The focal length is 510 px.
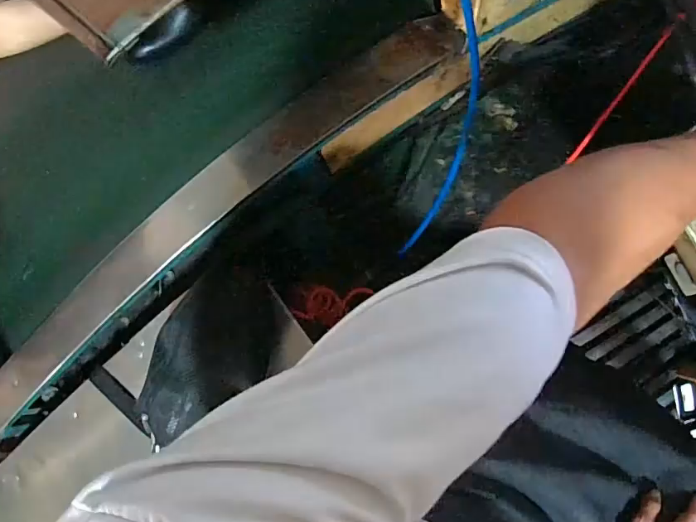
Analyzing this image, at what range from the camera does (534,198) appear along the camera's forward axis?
259mm

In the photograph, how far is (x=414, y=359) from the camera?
0.199 m

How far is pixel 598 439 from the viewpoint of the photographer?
55.7 centimetres

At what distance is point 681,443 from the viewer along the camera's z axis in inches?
37.38

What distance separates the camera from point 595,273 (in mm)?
256

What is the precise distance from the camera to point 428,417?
0.183m

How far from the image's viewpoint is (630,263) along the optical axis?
26.9cm

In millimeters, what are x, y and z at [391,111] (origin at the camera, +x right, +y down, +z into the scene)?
(63, -227, 750)

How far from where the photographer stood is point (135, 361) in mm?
692

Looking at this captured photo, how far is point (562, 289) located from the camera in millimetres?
229
